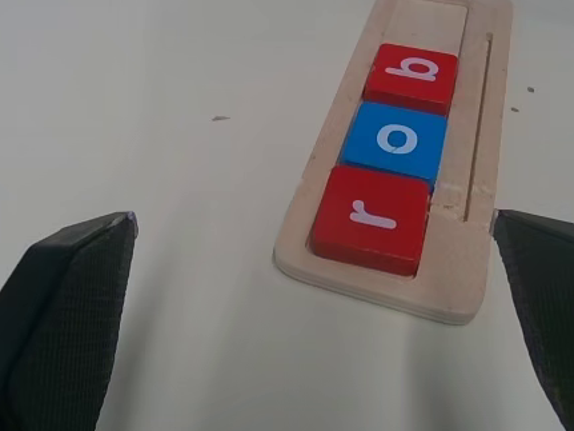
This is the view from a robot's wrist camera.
The distance from the camera to the wooden tray at column 485, row 260 is 164mm.
The range from the camera to the point at column 21, row 307 is 66mm.
Between the point at column 450, row 222 and the point at column 441, row 4, the one that lies farther from the camera is the point at column 441, row 4.
The distance of the point at column 572, row 102 from the wooden tray at column 485, row 260 is about 96mm.
From where the picture was taken, the point at column 572, row 102 is about 214mm away.
The point at column 561, row 172 has a depth from the camera of 190mm.
